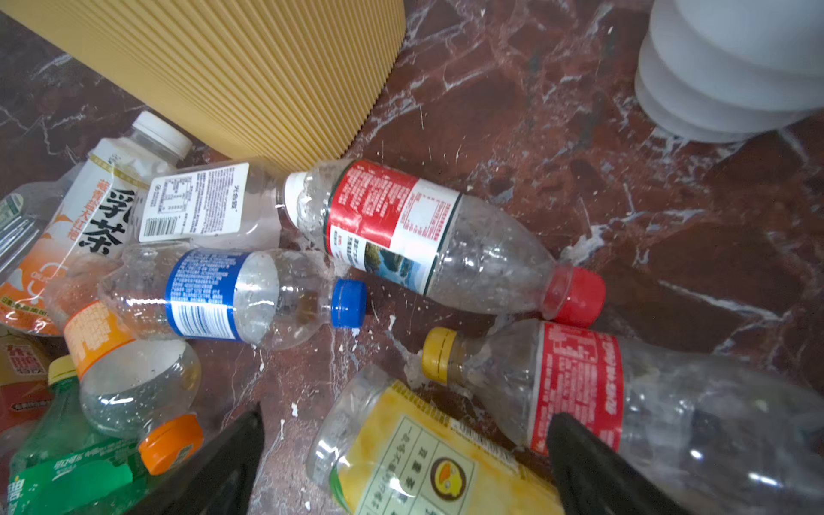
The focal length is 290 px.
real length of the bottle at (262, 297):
164 millimetres
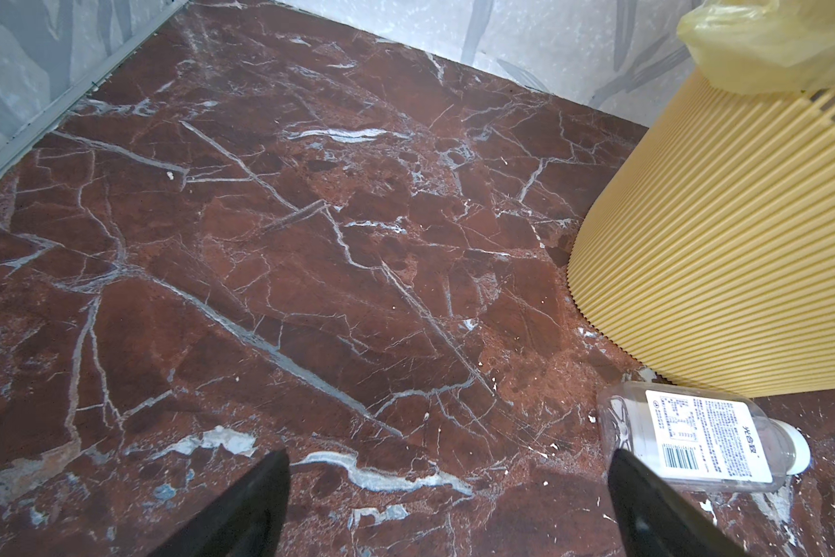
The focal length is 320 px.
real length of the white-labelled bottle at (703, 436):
159 millimetres
